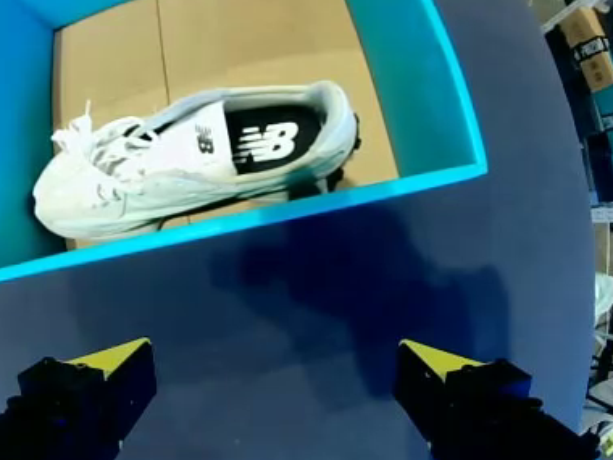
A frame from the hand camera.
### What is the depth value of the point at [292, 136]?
It's roughly 0.272 meters from the lens.

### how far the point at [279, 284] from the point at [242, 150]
roughly 0.131 meters

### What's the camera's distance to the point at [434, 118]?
I'd estimate 0.235 meters.

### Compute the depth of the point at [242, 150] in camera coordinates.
About 0.269 meters.

